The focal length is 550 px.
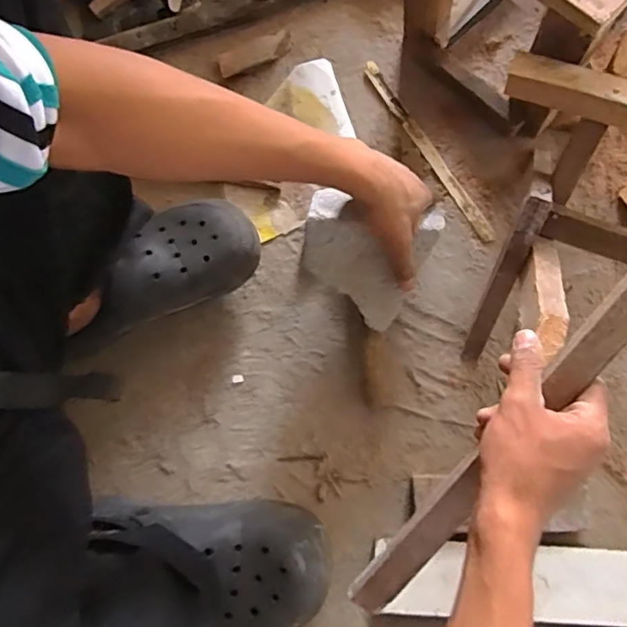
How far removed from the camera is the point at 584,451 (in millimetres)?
351

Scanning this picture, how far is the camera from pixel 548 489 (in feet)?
1.132

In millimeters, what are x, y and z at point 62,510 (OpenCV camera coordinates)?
(-178, 136, 427)

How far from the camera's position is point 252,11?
685 mm

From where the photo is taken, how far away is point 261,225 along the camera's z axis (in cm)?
64.8

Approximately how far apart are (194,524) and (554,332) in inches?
14.74

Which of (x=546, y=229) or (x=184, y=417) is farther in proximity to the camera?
(x=184, y=417)

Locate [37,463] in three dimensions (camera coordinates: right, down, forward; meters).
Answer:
(-0.194, 0.101, 0.420)

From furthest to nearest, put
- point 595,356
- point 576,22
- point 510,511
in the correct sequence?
point 576,22 → point 595,356 → point 510,511

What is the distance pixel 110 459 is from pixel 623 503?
53.9cm

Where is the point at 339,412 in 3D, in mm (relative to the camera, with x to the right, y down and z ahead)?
(32, 101, 611)

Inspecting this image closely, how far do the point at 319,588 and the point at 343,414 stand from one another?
161 mm

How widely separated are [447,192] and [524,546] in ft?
1.368

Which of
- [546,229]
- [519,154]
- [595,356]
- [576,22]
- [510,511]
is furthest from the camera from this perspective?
[519,154]

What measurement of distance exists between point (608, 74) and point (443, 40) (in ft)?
0.760

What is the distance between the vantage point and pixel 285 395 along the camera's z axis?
0.624 m

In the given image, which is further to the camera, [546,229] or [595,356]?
[546,229]

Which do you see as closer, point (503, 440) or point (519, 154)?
point (503, 440)

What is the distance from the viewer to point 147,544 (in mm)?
491

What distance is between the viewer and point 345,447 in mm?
603

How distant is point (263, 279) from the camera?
646mm

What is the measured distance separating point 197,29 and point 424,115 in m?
0.321

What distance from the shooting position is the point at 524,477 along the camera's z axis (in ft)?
1.136
